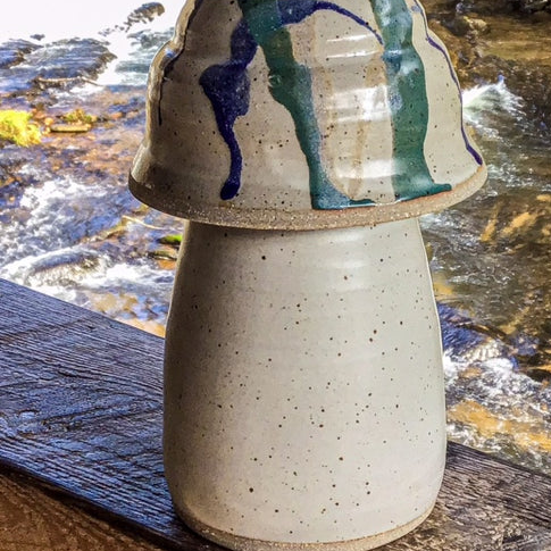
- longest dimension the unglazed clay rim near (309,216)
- approx. 0.143 m
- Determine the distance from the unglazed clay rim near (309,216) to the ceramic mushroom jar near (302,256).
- approx. 0.028 m
